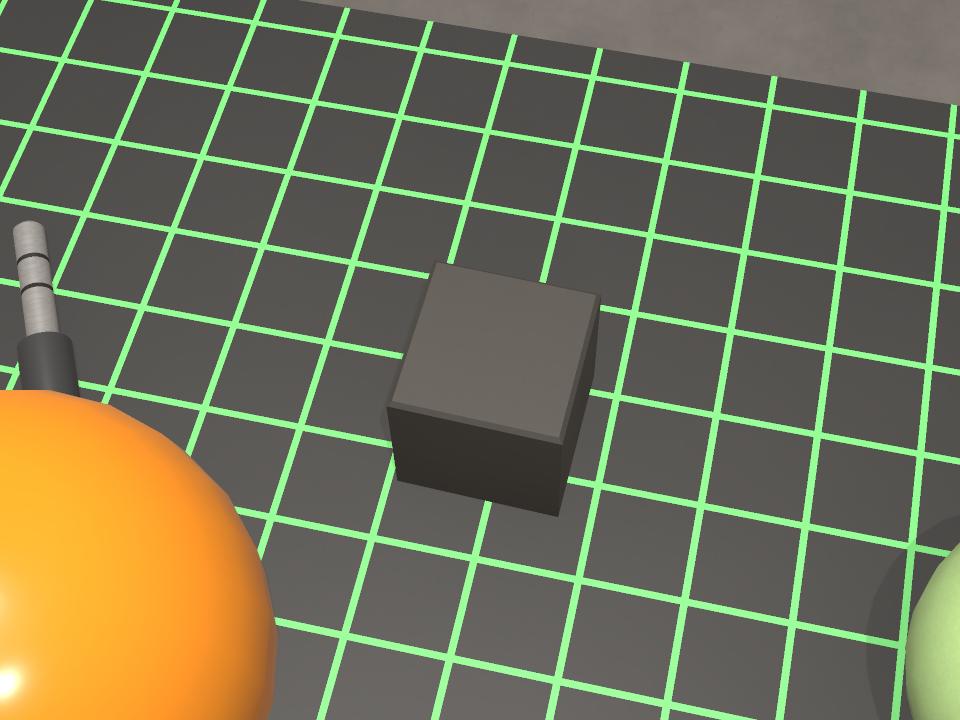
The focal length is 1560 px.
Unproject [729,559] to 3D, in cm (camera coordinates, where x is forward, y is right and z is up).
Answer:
(29.0, 4.6, -3.7)

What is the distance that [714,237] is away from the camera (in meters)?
0.326

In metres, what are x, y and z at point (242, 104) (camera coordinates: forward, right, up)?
(0.346, -0.053, 0.057)

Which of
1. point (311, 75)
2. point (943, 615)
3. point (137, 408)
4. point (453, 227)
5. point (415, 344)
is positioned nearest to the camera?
point (943, 615)

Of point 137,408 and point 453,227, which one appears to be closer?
point 137,408

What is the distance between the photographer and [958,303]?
1.039 ft

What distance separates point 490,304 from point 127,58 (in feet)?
0.407

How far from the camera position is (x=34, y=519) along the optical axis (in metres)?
0.213

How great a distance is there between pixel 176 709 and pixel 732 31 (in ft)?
4.287

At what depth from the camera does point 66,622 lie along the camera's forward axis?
0.682 ft

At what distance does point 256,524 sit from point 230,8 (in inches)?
5.17

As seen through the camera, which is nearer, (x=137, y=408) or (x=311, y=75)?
(x=137, y=408)

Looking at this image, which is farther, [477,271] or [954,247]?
[954,247]

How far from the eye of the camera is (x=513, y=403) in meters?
0.271

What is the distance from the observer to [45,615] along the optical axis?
207 millimetres

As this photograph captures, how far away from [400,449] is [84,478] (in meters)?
0.077

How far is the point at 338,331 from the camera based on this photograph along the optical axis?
316 millimetres

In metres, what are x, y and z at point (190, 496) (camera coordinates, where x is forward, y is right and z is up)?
(0.232, -0.043, -0.020)

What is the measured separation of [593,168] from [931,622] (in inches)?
5.20

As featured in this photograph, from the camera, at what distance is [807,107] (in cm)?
34.3

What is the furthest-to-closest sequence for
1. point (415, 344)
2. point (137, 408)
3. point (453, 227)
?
1. point (453, 227)
2. point (137, 408)
3. point (415, 344)

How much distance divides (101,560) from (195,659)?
1.9 cm

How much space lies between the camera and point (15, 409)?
0.753 feet
